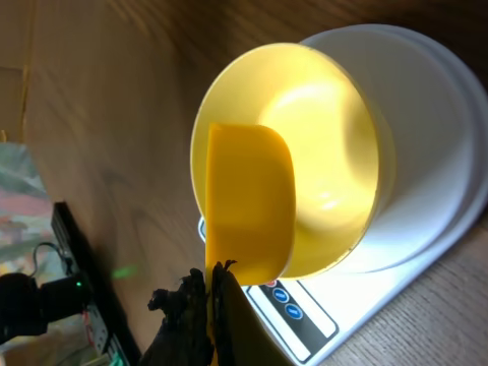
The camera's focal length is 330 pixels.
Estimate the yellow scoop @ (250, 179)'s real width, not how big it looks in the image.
0.03 m
